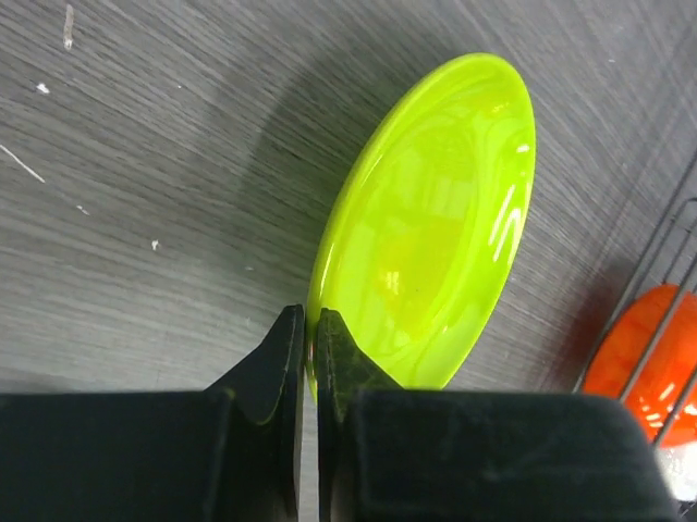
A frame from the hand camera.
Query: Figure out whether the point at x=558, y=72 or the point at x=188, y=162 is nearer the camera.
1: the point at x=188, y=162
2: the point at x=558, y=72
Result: 1: the point at x=188, y=162
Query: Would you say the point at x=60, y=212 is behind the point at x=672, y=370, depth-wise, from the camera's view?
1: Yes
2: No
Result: 2: No
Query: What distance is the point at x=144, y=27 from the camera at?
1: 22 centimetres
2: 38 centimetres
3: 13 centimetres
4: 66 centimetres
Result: 3: 13 centimetres
